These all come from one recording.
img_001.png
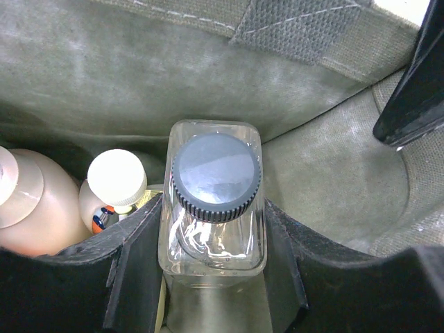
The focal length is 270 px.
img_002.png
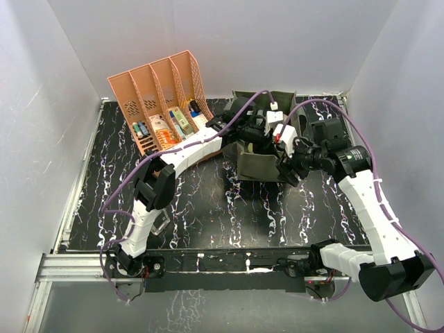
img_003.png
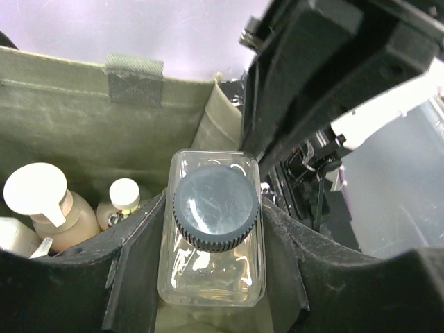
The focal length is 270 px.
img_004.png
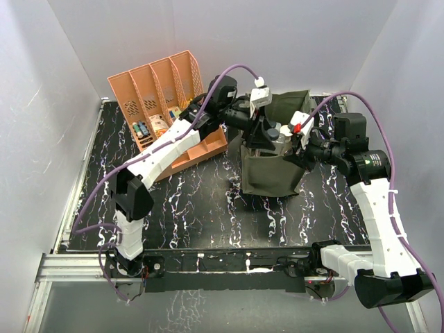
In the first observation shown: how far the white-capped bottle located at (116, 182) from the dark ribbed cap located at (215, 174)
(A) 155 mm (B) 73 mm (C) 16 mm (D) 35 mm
B
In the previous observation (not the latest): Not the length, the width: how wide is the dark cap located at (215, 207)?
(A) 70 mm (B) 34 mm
B
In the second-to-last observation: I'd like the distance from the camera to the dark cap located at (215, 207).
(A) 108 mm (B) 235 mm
A
